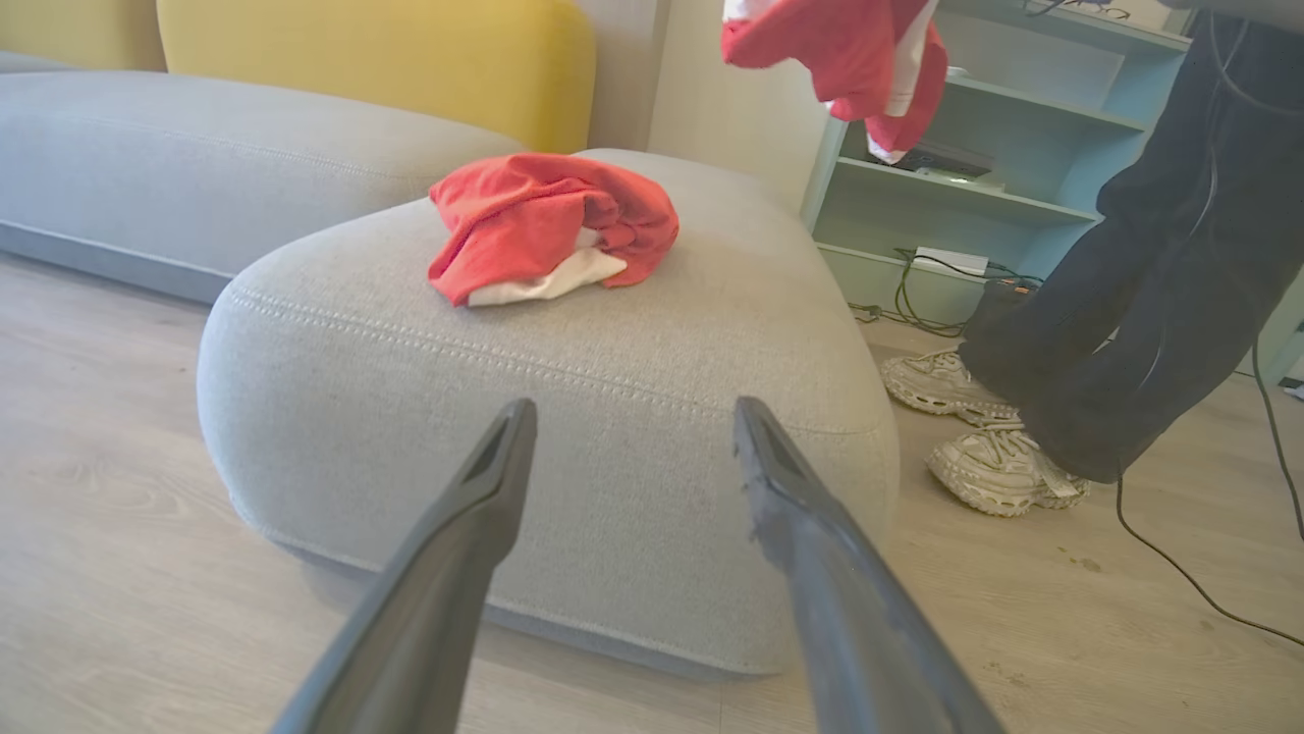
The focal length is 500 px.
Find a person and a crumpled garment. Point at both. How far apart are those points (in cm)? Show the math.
Person: pixel (1120, 306), depth ≈ 74.4 cm
Crumpled garment: pixel (539, 219), depth ≈ 35.2 cm
Offset across the image ≈ 80.8 cm
Depth offset = 74.4 - 35.2 = 39.2 cm
Straight-line distance = √(offset across the image² + depth offset²) = √(80.8² + 39.2²) = 89.8 cm
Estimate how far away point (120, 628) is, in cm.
44.1
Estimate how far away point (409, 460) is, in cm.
36.0
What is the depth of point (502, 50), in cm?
114.4
